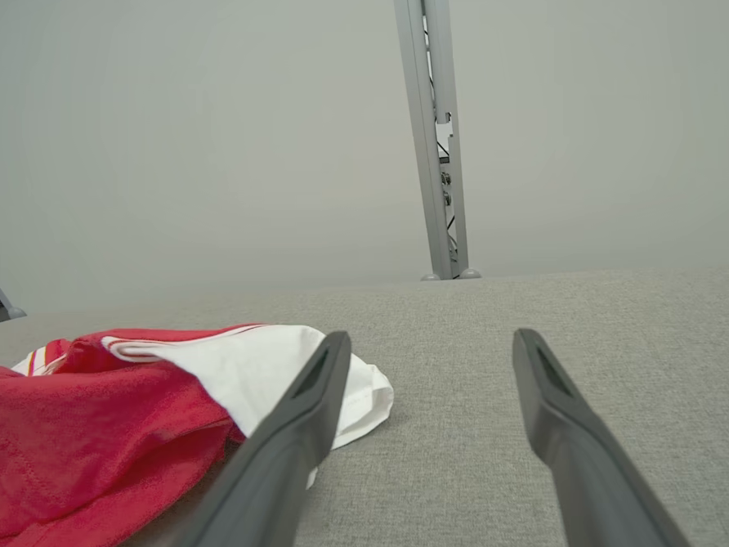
Question: What's the distance to the garment at (108, 414) from the camera position? Reply in plain English.
Answer: Looks like 20.4 centimetres.

Question: How far from the camera would you say the surface at (673, 303) is? Reply in plain English.
Answer: I'd estimate 29.7 centimetres.

Question: What distance is there between the garment at (108, 414) and the surface at (308, 175)? Reply in plain English.
Answer: roughly 52.6 centimetres

Question: Pick the farther one: the surface at (17, 261) or the surface at (163, 521). Reply in plain English.
Answer: The surface at (17, 261) is further away.

Question: what depth is the surface at (140, 517) at
Reply in plain English.
Answer: I'd say 20.0 centimetres.

Question: Taking depth into account, what's the distance between the surface at (140, 517) and the surface at (724, 406)? Reply in plain English.
Answer: About 31.1 centimetres, straight-line.

Question: Straight-line distance, the surface at (673, 303) to the surface at (17, 261)? Reply in plain English.
Answer: ~112.8 centimetres

Question: How far from the camera would you say the surface at (180, 177) is? Reply in plain English.
Answer: Its depth is about 72.8 centimetres.

